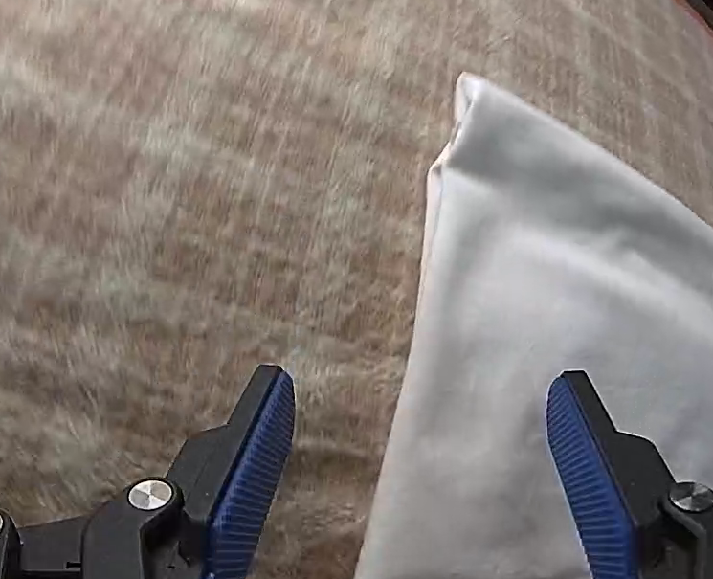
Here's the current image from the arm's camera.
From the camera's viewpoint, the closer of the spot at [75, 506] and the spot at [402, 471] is the spot at [75, 506].
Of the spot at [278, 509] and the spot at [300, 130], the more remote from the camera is the spot at [300, 130].
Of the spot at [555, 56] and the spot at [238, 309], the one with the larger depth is the spot at [555, 56].
